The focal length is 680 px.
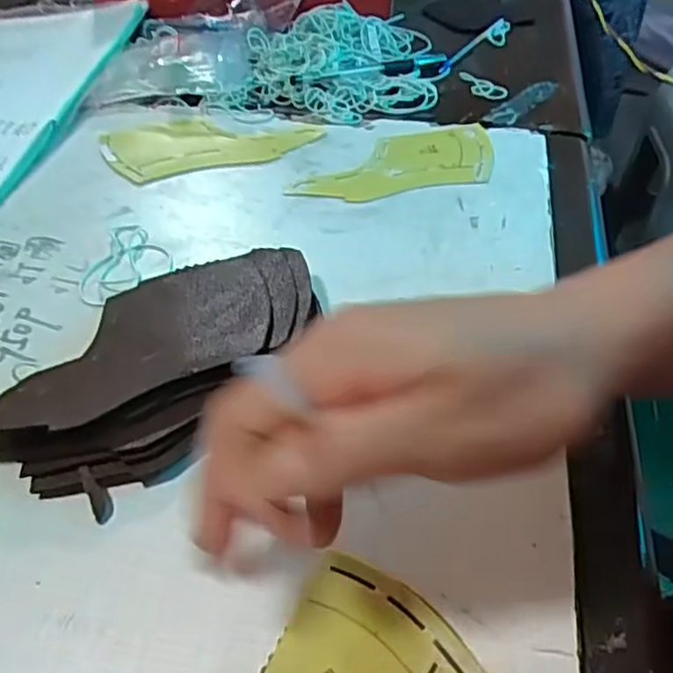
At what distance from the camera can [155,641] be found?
0.824 ft

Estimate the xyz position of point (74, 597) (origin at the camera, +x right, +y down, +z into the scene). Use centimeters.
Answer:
(-10.2, 10.2, 26.4)

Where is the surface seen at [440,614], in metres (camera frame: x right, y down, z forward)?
(0.039, 0.103, 0.250)

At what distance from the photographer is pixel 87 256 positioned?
40.8cm

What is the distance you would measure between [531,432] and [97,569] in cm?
18.6

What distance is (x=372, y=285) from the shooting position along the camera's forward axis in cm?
38.2

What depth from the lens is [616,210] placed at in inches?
58.42

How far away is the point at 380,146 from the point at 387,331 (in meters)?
0.322

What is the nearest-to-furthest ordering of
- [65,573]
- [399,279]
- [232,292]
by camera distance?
1. [65,573]
2. [232,292]
3. [399,279]

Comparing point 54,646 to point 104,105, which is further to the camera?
point 104,105

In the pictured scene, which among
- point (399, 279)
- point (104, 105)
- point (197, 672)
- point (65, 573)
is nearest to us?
point (197, 672)

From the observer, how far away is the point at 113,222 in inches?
16.83

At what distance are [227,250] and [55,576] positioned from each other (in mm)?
210

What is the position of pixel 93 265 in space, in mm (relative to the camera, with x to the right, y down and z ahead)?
(-145, -42, 403)

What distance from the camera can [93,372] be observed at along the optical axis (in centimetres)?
30.9

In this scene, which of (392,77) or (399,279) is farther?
(392,77)

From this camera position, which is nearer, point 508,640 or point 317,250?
point 508,640

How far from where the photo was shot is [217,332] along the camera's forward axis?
12.75 inches

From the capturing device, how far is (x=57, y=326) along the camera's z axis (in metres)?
0.367

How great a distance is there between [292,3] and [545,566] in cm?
53.4

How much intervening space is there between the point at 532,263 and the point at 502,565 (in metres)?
0.187

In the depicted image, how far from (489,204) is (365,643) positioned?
28.3cm

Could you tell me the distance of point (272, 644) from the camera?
0.246 meters
